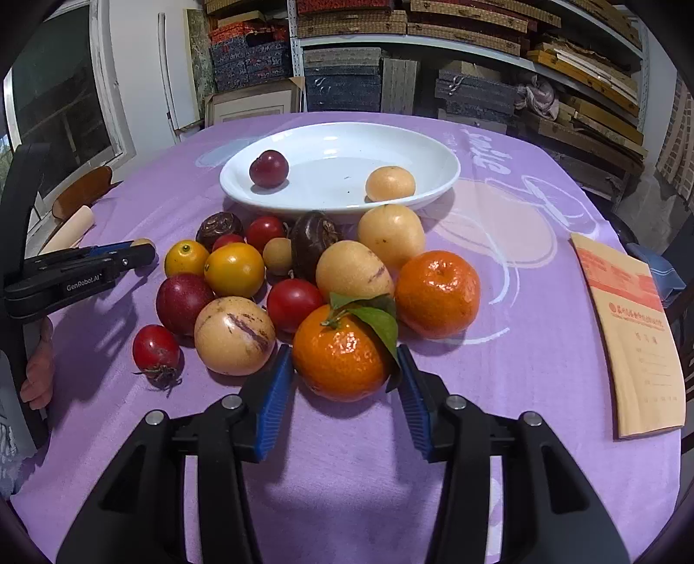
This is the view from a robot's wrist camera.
What's the distance from my viewpoint to the spot at pixel (370, 114)? Roughly is fine. -> 55 cm, roughly.
Looking at this photo, what's the depth of the spot at pixel (328, 444)? Roughly is fine. -> It's about 11 cm away.
quick check: the spot at pixel (343, 227) or the spot at pixel (204, 90) closer to cam? -> It looks like the spot at pixel (343, 227) is nearer.
How far does the camera sit from the spot at pixel (182, 138)? Roughly is fine. -> 120 cm.
I'm checking: the spot at pixel (264, 111) further than 76 cm from the camera? -> yes
I want to know how far the spot at pixel (221, 74) is from the camera. Roughly is fine. -> That's 114 cm.
So how far is the spot at pixel (264, 111) from the spot at pixel (328, 444)? Roughly is fine. -> About 150 cm apart.
